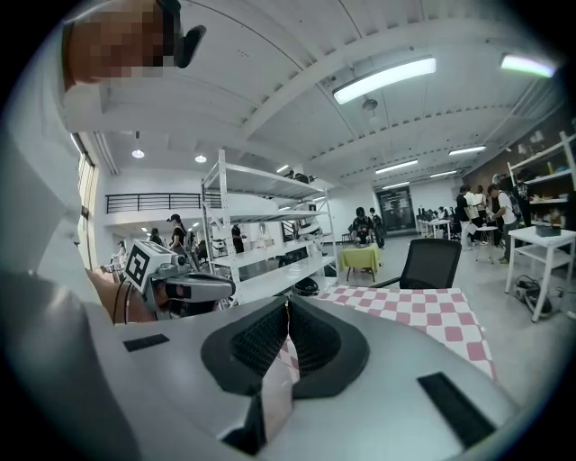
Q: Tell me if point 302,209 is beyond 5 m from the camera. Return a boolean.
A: False
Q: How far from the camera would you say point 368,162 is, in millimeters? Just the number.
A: 3541
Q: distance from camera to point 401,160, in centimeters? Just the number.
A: 336.6
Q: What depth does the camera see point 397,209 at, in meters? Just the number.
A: 4.804
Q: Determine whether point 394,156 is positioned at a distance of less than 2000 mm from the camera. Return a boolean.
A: False
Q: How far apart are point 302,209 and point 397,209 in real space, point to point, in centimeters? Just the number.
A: 498.9
